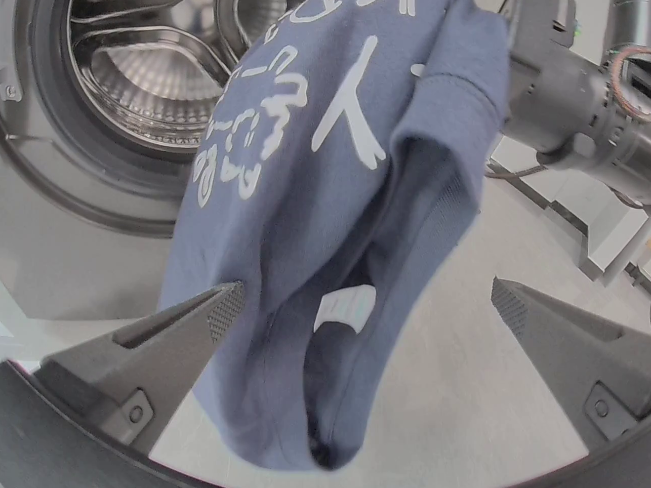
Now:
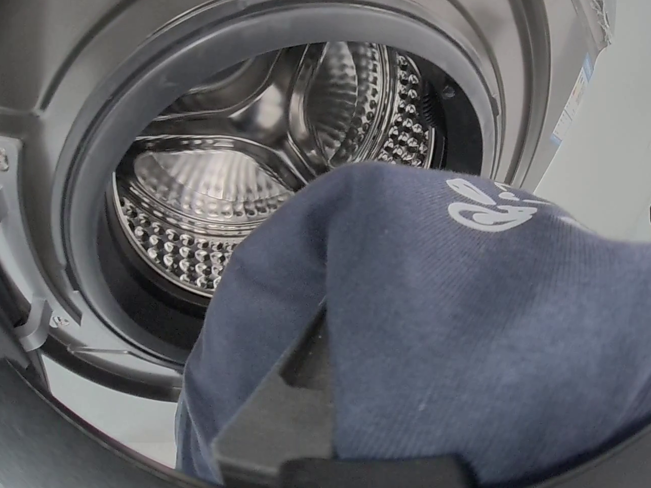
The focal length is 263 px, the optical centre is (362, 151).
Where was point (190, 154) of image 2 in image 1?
[137, 49]
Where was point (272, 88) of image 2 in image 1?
out of view
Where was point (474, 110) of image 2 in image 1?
out of view
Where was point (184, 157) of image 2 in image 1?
[132, 53]
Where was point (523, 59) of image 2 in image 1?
out of view
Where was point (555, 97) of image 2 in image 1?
out of view
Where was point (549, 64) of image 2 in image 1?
out of view
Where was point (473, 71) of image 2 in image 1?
out of view
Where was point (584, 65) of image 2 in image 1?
out of view
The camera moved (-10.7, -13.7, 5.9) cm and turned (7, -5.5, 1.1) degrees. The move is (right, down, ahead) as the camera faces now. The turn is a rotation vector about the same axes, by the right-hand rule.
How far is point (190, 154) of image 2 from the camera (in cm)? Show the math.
Match in image 1: (137, 49)
Lens distortion: too large to triangulate
Depth ~ 36.8 cm
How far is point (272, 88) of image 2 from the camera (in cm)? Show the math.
Match in image 1: out of view, so can't triangulate
Depth ~ 37.3 cm
